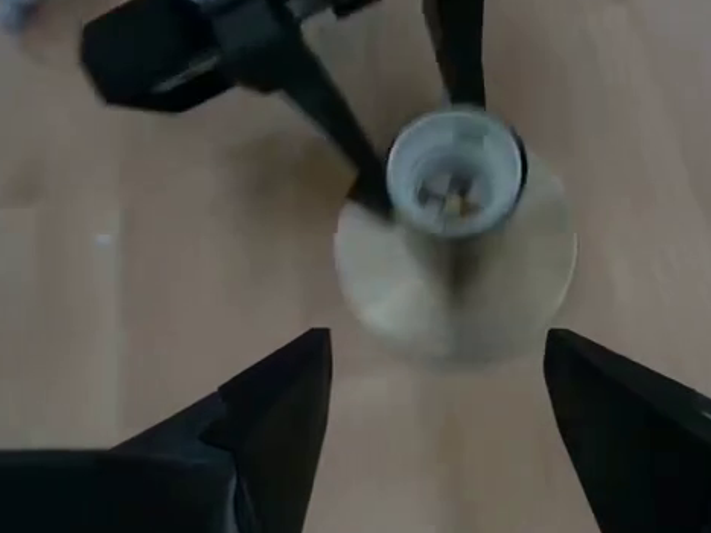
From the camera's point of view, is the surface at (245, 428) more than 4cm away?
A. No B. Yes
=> B. Yes
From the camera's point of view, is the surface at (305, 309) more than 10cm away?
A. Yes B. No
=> A. Yes
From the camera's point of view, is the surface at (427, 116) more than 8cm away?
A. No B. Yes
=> B. Yes
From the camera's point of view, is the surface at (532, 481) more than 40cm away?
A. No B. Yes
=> A. No
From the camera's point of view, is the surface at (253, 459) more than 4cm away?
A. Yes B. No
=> A. Yes
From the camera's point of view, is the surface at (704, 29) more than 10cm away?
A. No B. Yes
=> B. Yes
